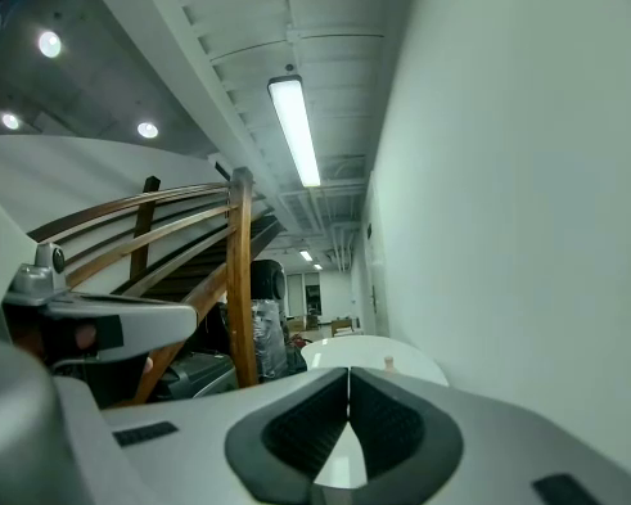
Tell me the distance from the camera to pixel (383, 310). No need to be exact.

5 ft

Tell me the distance from the camera to pixel (400, 261). No need to be exact.

3 ft

Tell me the distance from the camera to pixel (239, 184). No need to be exact.

5 ft

Tell me the distance from the camera to pixel (246, 248). No need to be exact.

5 ft

